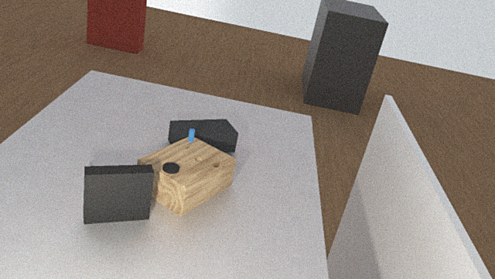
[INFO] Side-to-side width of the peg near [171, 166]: 33 millimetres
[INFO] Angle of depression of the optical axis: 27°
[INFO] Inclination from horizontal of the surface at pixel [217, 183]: 90°
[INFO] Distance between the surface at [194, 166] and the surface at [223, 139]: 203 millimetres
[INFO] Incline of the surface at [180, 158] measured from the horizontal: 0°
